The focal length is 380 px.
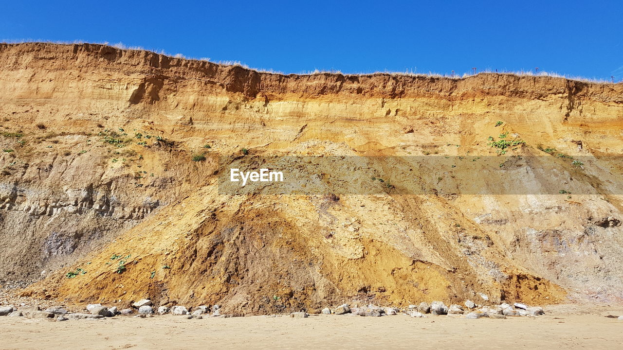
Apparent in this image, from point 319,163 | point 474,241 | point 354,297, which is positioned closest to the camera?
point 354,297

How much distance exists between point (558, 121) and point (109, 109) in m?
21.6

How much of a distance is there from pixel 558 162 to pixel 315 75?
11.9 metres

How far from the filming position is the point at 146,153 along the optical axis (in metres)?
15.8

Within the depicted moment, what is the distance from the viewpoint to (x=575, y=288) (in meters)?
12.4

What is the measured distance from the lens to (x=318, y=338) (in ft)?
24.1

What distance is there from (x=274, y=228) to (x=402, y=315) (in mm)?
5037

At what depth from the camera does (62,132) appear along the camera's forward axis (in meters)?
16.1

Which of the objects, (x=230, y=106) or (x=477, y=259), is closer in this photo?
(x=477, y=259)

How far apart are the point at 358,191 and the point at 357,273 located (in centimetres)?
415

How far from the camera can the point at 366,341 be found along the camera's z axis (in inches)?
277

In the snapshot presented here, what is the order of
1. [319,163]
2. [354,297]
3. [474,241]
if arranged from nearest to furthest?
[354,297] → [474,241] → [319,163]

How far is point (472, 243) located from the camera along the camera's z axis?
44.8ft

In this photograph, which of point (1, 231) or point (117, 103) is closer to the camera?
point (1, 231)

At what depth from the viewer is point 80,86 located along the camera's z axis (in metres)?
17.8

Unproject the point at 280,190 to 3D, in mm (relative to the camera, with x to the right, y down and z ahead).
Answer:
(-1235, 603, 14945)

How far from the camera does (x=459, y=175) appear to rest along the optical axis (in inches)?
661

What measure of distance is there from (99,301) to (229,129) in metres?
9.77

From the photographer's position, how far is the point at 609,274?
12.6m

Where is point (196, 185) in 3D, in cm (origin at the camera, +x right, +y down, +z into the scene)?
(-464, 42, 1537)

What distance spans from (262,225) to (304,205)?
1.93 meters

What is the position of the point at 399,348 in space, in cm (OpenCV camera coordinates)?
(150, 298, 651)

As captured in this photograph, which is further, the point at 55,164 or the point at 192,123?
the point at 192,123
